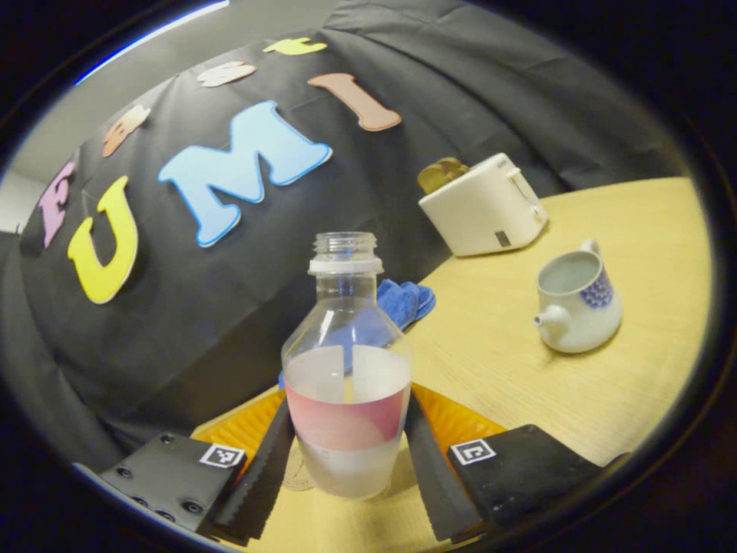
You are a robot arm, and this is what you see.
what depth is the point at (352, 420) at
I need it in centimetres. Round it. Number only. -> 8
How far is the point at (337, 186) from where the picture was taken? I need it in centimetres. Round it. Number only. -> 53
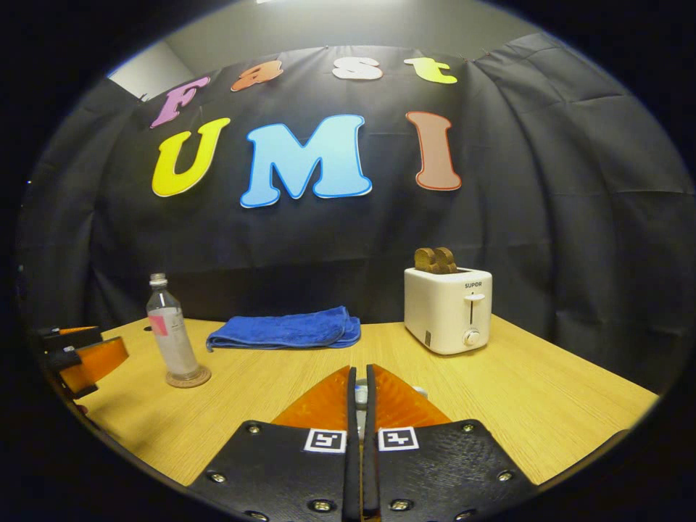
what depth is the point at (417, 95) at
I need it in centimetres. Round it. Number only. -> 56
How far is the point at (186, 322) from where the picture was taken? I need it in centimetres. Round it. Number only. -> 59
